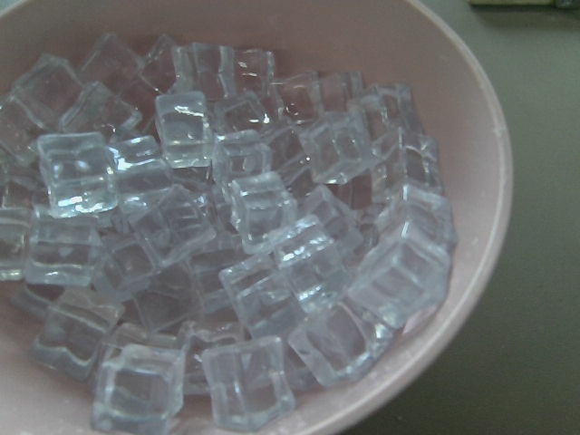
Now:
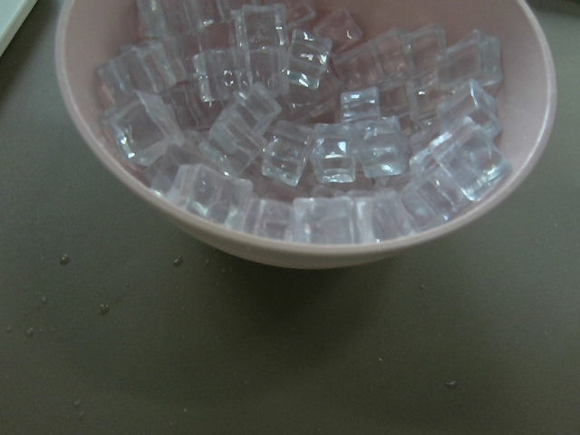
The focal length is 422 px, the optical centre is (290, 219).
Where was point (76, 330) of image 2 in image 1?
out of view
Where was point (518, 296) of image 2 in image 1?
hidden
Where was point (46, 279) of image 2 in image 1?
out of view
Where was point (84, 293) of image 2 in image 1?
out of view
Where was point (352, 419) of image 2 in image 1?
out of view
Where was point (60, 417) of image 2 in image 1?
out of view
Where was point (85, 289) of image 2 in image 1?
out of view
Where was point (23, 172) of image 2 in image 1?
out of view
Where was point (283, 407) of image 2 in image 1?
out of view
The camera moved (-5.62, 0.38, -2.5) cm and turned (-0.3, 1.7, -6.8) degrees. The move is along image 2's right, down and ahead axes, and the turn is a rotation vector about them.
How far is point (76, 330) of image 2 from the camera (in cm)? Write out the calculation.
Same point in image 1: out of view, so can't triangulate
Estimated depth ≈ 20.7 cm
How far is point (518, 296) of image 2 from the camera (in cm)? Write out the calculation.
Same point in image 1: hidden, so can't triangulate
Estimated depth ≈ 23.1 cm
